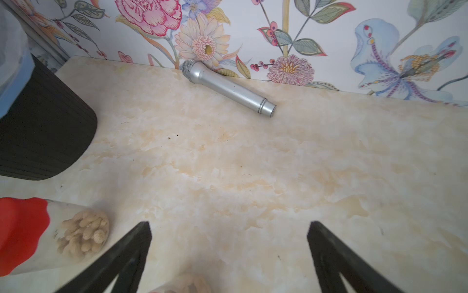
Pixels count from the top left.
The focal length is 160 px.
<question>To reach the jar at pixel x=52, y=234 starting at the silver microphone, which would be the wrong way to move in the image, left or right?</question>
<answer>right</answer>
<question>If the silver microphone and the jar were packed into a tray keeping their left-to-right order from the photo, which end would the jar go in, left or right?</question>
<answer>left</answer>
<question>Towing the silver microphone and the red lid away from the lens together, is the silver microphone the trailing one?</question>
<answer>no</answer>
<question>If the gripper must avoid moving toward the red lid, should it shift left or right in the camera image?</question>
<answer>right</answer>
<question>For a time-of-flight sensor at the lens, would the silver microphone or the red lid return its echo later? Answer the red lid or the silver microphone.</question>
<answer>the silver microphone</answer>
<question>If each object's y is its pixel distance from the top edge of the image, which is farther from zero, the red lid or the silver microphone?</question>
<answer>the red lid</answer>
